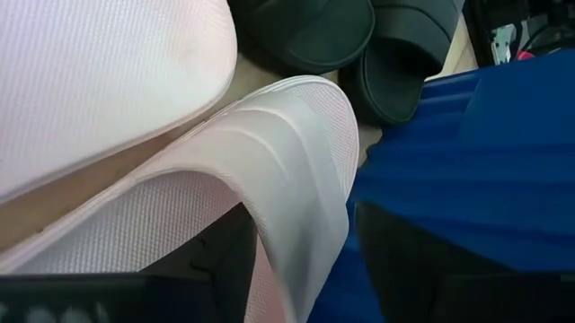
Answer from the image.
offset from gripper axis to the wide strap at <296, 170> (cm; count right and down as positive) = -0.6, -0.8
the wide strap at <296, 170> distance along gripper axis (cm) = 1.8
